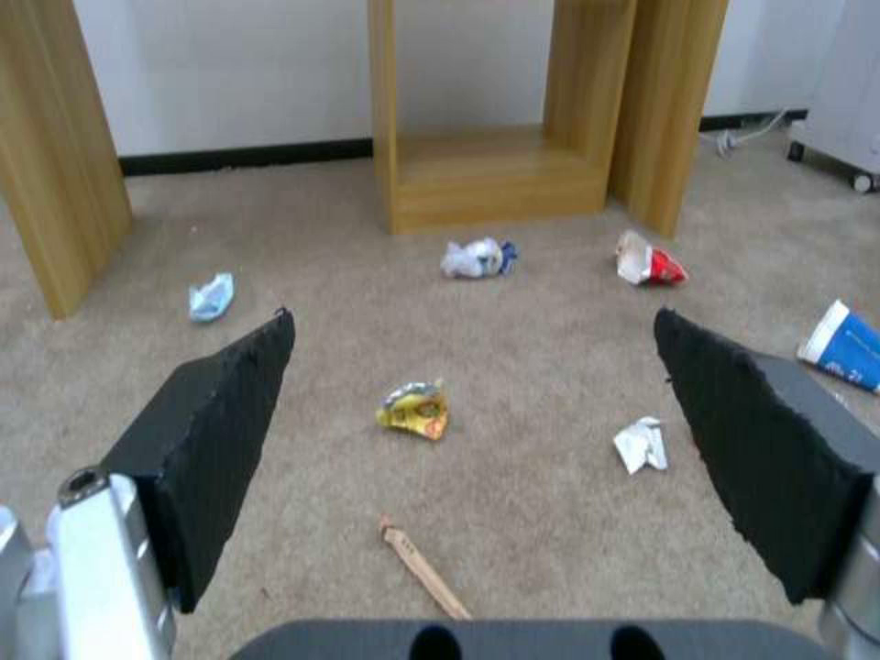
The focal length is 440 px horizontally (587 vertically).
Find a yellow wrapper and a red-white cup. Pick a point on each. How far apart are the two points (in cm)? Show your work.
Yellow wrapper: pixel (415, 409), depth ≈ 62.8 cm
Red-white cup: pixel (648, 262), depth ≈ 89.3 cm
Difference across the image ≈ 49.5 cm
Depth difference = 89.3 - 62.8 = 26.5 cm
Distance = sqrt(difference across the image^2 + depth difference^2) = sqrt(49.5^2 + 26.5^2) = 56.1 cm
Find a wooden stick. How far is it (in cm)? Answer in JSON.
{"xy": [423, 567], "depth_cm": 48.4}
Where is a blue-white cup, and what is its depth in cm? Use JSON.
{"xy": [843, 346], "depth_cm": 71.2}
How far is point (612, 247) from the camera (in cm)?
103.8
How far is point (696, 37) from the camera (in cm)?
92.6
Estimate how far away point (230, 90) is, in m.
1.29
